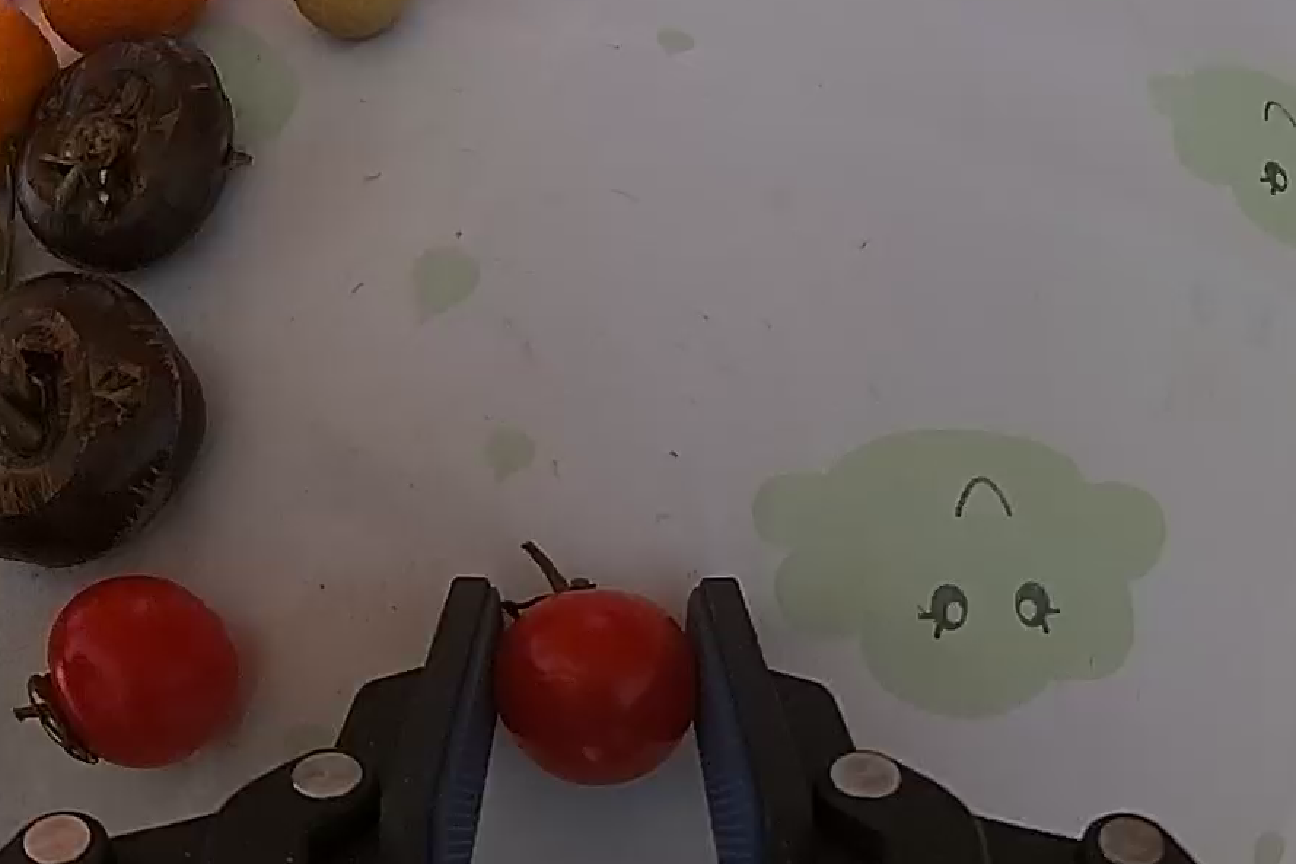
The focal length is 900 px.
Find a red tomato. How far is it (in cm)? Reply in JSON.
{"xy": [595, 688], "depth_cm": 10.0}
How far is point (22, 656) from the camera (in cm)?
12.4
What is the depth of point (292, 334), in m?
0.142
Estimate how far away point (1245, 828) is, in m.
0.105
